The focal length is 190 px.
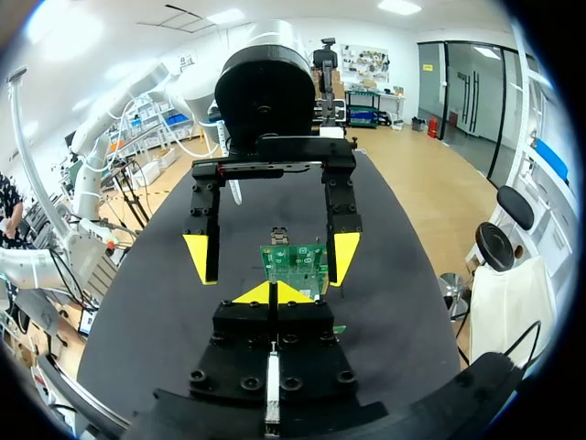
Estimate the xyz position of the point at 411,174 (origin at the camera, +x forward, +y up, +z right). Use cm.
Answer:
(186.9, 46.3, 153.4)

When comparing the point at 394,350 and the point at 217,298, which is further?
the point at 217,298

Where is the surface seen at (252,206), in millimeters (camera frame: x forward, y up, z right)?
(464, 17, -70)

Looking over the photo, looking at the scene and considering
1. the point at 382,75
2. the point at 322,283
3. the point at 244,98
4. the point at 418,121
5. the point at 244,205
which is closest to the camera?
the point at 244,98

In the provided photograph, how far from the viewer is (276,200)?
47.4cm

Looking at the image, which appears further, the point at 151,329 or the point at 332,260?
the point at 151,329

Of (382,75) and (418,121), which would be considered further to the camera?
(418,121)

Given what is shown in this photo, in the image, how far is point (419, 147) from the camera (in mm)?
2463

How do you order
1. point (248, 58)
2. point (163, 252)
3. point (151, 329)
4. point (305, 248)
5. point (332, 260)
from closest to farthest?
point (248, 58) → point (332, 260) → point (305, 248) → point (151, 329) → point (163, 252)

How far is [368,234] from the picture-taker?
354 mm

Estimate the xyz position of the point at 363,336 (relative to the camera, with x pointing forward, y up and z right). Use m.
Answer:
(0.209, -0.169, 0.114)

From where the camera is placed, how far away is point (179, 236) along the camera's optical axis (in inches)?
16.21

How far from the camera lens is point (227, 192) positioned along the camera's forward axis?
0.528 metres

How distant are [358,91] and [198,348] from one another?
157.18 inches

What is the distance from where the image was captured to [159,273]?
327 mm

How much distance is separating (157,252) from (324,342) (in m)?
0.436

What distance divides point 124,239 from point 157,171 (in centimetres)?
150.9

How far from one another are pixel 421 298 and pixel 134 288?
1.772 ft

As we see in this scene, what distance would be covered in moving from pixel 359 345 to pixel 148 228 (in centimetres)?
55.2

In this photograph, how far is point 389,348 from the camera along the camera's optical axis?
0.605 ft

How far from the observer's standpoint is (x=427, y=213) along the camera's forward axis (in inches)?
54.53

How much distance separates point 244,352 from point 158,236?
1.526ft

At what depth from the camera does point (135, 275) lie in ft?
1.061
